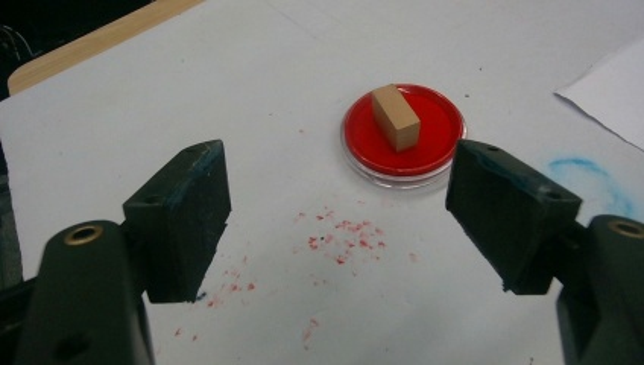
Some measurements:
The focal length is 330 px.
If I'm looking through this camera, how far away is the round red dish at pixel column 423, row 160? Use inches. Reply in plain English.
The round red dish at pixel column 423, row 160 appears at a camera distance of 7.8 inches.
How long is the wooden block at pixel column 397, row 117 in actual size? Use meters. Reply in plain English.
The longest side of the wooden block at pixel column 397, row 117 is approximately 0.041 meters.
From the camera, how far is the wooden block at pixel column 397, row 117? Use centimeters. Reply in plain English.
Along the camera's viewing axis, the wooden block at pixel column 397, row 117 is 18.9 centimeters out.
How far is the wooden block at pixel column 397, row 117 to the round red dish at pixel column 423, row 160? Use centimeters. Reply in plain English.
The estimated distance from the round red dish at pixel column 423, row 160 to the wooden block at pixel column 397, row 117 is 3.1 centimeters.
